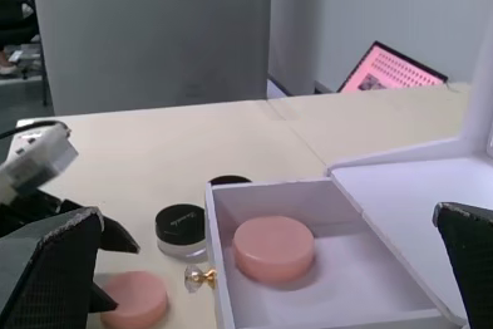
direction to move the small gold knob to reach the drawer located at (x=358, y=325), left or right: right
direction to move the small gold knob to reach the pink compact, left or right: right
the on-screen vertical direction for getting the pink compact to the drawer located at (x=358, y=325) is down
